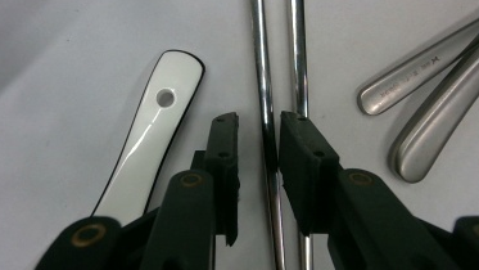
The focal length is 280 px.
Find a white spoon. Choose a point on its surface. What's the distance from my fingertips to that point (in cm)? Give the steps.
Where the fingertips would meet: pixel (259, 134), depth ≈ 11.4 cm
White spoon: pixel (154, 131), depth ≈ 9.8 cm
Ahead = object depth - fingertip depth = 9.8 - 11.4 = -1.6 cm
Right of the fingertips ≈ -3.8 cm
Down from the fingertips ≈ -0.2 cm
Total distance = √(ahead² + right² + down²) = √((-1.6)² + (-3.8)² + (-0.2)²) = 4.1 cm
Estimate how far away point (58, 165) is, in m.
0.10
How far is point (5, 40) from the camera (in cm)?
10.2
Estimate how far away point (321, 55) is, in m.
0.12
